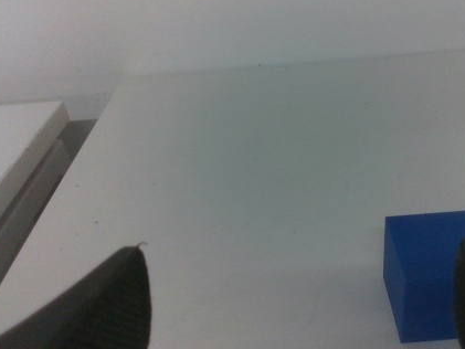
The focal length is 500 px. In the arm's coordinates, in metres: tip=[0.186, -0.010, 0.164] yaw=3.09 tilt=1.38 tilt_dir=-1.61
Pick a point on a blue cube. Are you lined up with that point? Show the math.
Blue cube: pixel (429, 273)
Spot straight below the gripper: below the image
Offset right in the image ~ 0.063 m
Offset up in the image ~ 0.096 m
Image right, in the arm's axes = (cos(yaw), sin(yaw)) = (cos(3.09), sin(3.09)) = (-0.999, 0.052)
Image up, in the arm's axes = (-sin(yaw), cos(yaw)) = (-0.052, -0.999)
Move = offset right * image right + offset up * image up = 0.063 * (-0.999, 0.052) + 0.096 * (-0.052, -0.999) = (-0.068, -0.093) m
Target = tip + move = (0.186, -0.010) + (-0.068, -0.093) = (0.118, -0.103) m
Distance to move = sqrt((-0.068)**2 + (-0.093)**2) = 0.115 m
Lined up (within 0.02 m)? 0.115 >= 0.02, so no
